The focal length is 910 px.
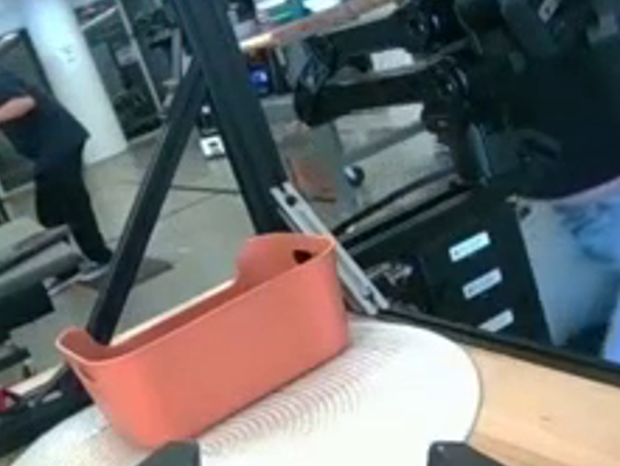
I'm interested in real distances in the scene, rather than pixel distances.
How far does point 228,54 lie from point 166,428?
33.4 cm

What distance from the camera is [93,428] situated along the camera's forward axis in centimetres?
69.6

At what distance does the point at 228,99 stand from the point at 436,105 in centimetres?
23.1

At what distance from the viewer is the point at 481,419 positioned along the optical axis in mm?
514

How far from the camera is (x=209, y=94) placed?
787 millimetres

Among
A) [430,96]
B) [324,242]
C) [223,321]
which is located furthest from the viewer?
[430,96]

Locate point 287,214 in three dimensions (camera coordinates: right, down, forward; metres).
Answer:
(-0.021, -0.015, 0.807)

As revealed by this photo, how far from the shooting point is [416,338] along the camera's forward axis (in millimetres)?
655

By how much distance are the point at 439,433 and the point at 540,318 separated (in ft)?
1.493

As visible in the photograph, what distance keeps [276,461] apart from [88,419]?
0.234 m

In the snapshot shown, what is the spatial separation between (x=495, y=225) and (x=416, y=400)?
15.13 inches

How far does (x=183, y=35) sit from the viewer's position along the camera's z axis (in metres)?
0.781

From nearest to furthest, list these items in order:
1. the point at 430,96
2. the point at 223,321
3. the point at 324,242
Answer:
the point at 223,321, the point at 324,242, the point at 430,96

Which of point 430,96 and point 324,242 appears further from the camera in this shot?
point 430,96

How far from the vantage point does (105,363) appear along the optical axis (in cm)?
60.4

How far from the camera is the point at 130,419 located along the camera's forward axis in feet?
2.039

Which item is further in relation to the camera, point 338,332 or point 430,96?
point 430,96

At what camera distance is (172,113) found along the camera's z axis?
0.775 m

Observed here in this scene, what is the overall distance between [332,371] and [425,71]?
14.72 inches

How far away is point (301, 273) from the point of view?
2.148ft

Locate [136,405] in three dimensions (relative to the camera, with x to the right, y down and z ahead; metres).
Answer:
(-0.120, 0.119, 0.612)

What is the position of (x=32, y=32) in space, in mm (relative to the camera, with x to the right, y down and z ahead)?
(-1440, -1030, 4696)
